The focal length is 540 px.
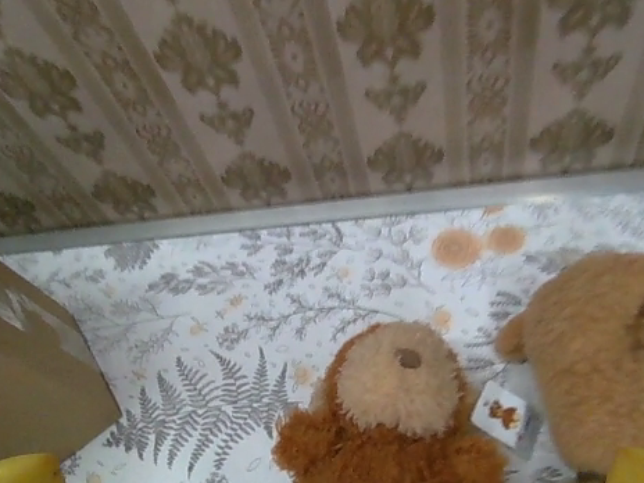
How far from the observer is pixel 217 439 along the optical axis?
407 mm

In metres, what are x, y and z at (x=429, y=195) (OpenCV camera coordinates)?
(0.101, -0.043, 0.509)

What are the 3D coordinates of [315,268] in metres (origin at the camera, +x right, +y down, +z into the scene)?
(-0.005, 0.024, 0.477)

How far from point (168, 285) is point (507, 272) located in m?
0.301

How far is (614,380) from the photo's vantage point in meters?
0.273

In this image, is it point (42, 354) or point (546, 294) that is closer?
point (546, 294)

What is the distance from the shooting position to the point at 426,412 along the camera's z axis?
0.297 m

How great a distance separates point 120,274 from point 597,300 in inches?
16.51

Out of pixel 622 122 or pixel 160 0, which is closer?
pixel 160 0

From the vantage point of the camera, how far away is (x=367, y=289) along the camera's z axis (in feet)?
1.490

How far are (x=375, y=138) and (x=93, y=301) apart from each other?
0.304 m

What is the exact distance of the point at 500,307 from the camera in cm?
41.7

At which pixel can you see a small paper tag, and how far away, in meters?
(504, 415), 0.348 meters

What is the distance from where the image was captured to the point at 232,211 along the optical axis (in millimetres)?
556

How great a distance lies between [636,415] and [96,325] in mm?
434

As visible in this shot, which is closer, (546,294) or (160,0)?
(546,294)

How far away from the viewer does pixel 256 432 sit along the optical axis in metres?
0.403

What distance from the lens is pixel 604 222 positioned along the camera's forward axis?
17.30 inches
